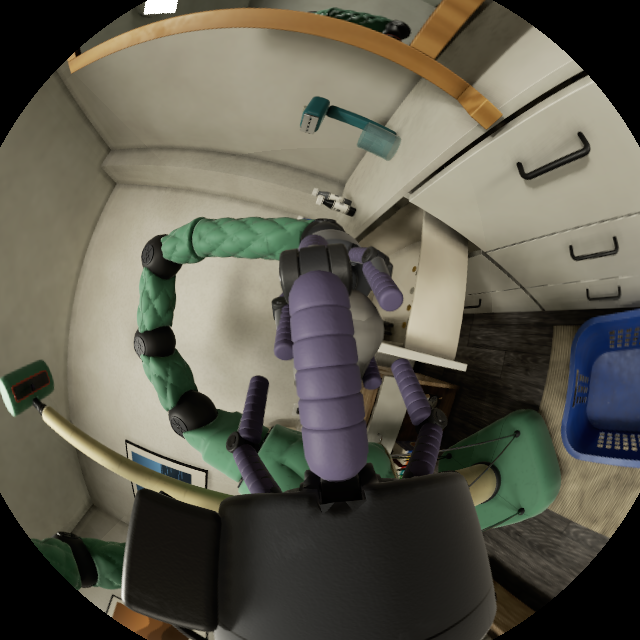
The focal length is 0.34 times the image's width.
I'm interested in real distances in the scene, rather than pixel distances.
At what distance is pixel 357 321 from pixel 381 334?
0.018 meters

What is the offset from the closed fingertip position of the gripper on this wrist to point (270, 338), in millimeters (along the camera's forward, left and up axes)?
(1029, 271, -87)

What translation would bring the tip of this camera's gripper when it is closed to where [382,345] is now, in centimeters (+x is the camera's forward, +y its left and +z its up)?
(23.2, -10.4, -3.1)

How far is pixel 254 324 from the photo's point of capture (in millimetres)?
1141

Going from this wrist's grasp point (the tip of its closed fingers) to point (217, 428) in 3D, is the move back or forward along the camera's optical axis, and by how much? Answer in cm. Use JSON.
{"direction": "forward", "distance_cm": 23.1}

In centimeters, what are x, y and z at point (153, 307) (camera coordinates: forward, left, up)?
(35.2, 33.5, 2.5)

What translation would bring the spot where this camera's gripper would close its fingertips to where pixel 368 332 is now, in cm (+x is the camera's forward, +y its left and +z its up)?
(-1.9, -2.2, 0.7)

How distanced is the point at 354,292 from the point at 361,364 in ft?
0.137

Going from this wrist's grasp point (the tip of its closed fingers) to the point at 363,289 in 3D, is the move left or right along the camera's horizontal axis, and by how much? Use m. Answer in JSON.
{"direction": "right", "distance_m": 0.041}

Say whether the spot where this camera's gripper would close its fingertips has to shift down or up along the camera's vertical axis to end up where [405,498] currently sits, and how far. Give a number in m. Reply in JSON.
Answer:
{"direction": "down", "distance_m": 0.021}

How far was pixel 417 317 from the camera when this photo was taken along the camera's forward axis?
0.415 meters

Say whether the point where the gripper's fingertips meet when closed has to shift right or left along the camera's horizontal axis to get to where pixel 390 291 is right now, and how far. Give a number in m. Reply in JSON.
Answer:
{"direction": "right", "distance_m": 0.032}

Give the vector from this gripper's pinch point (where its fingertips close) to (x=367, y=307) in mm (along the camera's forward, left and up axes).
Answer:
(-14, -22, 20)

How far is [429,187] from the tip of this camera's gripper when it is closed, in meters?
0.359

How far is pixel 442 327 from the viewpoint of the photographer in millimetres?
433

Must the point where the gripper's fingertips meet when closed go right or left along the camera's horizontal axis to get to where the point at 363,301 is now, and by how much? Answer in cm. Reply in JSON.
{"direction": "right", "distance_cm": 2.0}

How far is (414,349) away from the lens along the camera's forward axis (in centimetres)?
41.3

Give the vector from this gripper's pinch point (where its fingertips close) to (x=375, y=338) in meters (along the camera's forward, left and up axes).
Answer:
(-0.018, -0.026, 0.003)

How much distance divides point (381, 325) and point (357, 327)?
0.017 metres

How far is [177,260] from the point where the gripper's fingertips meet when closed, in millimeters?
371
